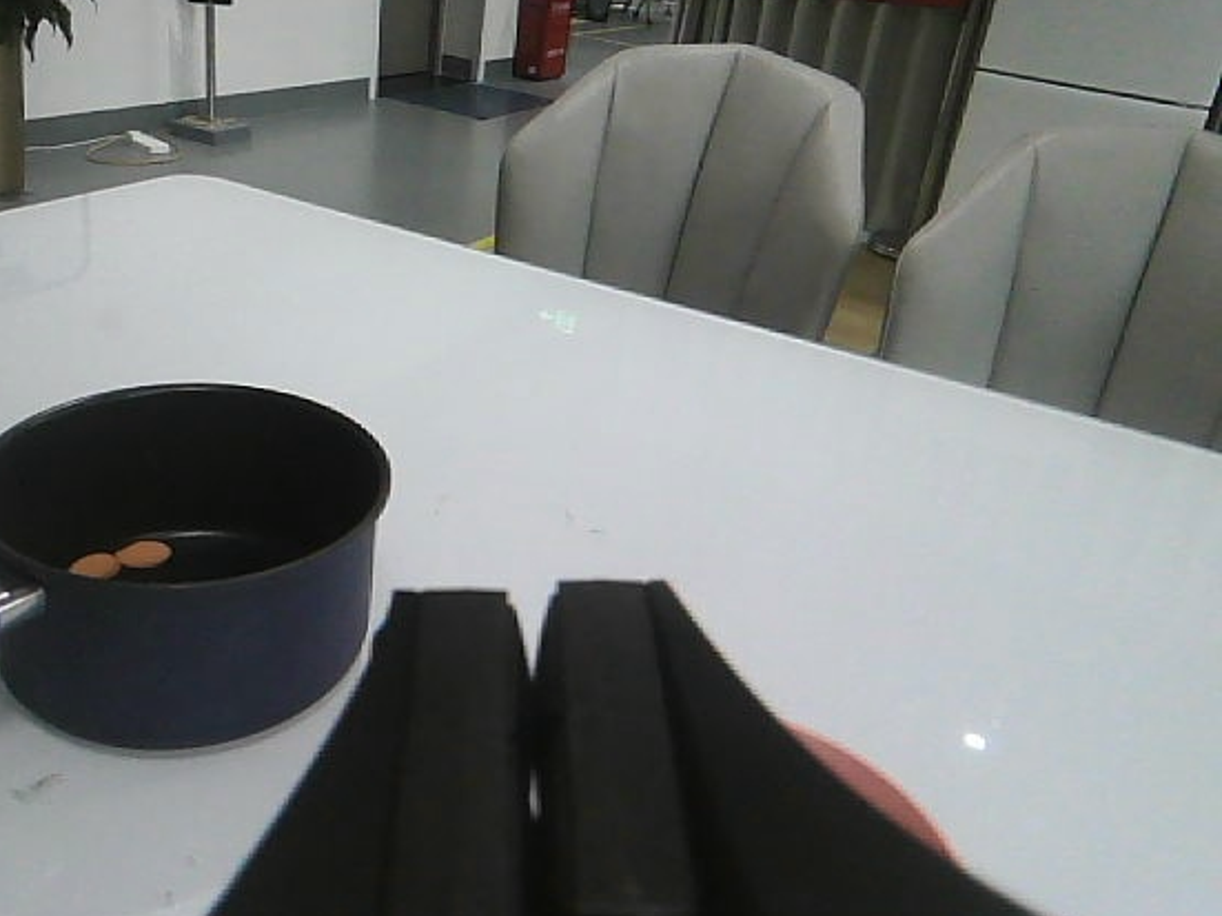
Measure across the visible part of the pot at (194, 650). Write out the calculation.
True span ≈ 15.7 cm
Opposite edges: (64, 730), (119, 391)
Apparent span = √((119 − 64)² + (730 − 391)²) = 343 px
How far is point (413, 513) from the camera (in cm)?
61.6
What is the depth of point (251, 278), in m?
0.93
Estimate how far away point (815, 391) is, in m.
0.84
